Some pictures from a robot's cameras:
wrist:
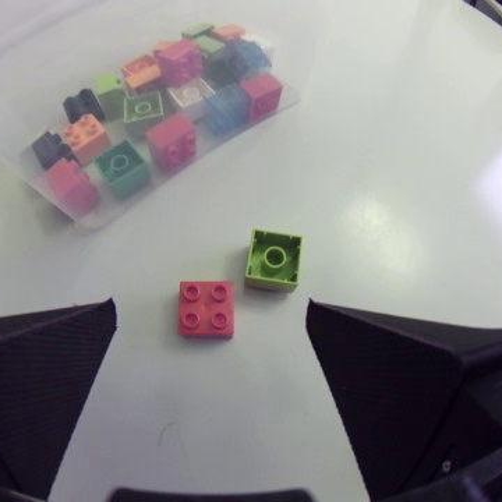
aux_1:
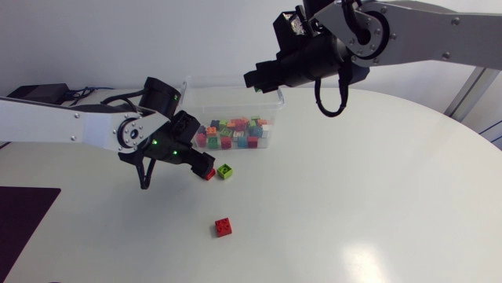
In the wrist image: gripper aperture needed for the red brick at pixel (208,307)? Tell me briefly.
About 0.032 m, judging by the image.
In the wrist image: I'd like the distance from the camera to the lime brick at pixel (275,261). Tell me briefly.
Roughly 0.194 m from the viewpoint.
